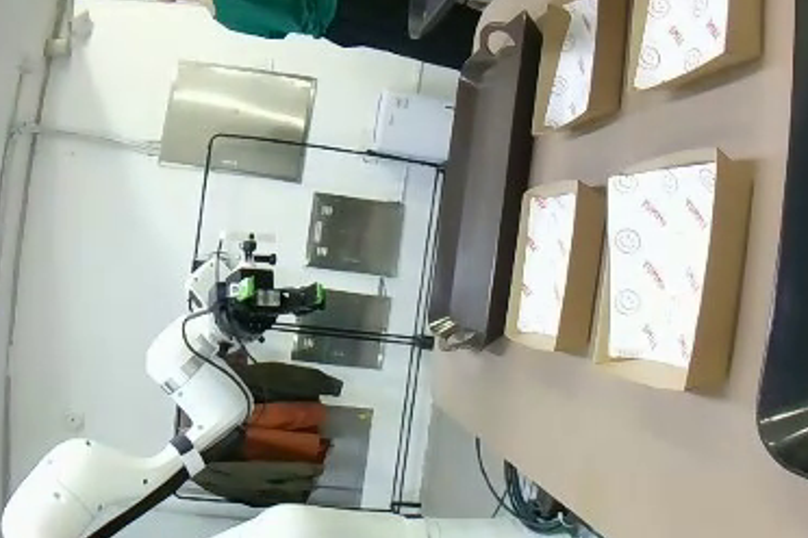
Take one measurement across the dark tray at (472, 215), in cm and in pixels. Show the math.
Actual span ≈ 40.7 cm
Opposite edges: (459, 346), (510, 20)
Span in the image = sqrt((510 - 459)^2 + (346 - 20)^2) = 330 px
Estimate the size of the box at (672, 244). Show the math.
Actual span ≈ 15.3 cm
Opposite edges: (659, 388), (682, 152)
Span in the image = sqrt((682 - 659)^2 + (388 - 152)^2) = 237 px
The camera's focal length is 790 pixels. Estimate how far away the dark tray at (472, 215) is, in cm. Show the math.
Depth = focal length * actual span / span in the image = 790 * 40.7 / 330 = 97.4 cm
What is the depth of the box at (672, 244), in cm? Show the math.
Depth = focal length * actual span / span in the image = 790 * 15.3 / 237 = 51.0 cm
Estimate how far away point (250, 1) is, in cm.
258.0
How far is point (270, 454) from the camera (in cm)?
410.7
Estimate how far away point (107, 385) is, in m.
4.175
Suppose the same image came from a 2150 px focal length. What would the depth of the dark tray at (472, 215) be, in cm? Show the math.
Depth = focal length * actual span / span in the image = 2150 * 40.7 / 330 = 265.2 cm
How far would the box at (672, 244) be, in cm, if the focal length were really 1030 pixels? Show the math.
Depth = focal length * actual span / span in the image = 1030 * 15.3 / 237 = 66.5 cm
